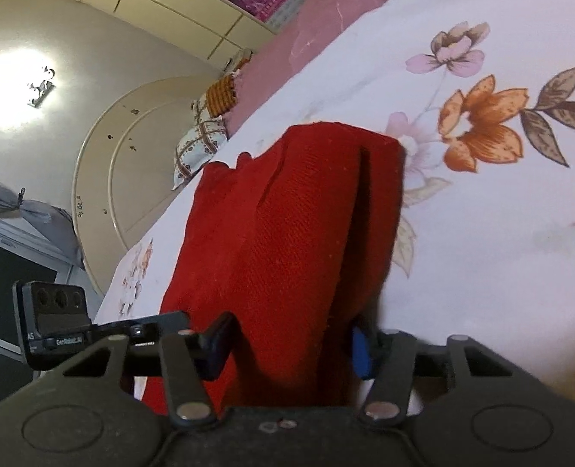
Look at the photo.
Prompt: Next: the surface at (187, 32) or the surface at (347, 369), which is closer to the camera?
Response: surface at (347, 369)

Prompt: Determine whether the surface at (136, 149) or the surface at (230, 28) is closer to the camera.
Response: surface at (136, 149)

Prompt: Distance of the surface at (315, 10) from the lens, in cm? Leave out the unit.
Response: 114.0

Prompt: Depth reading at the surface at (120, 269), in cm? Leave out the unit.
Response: 86.2

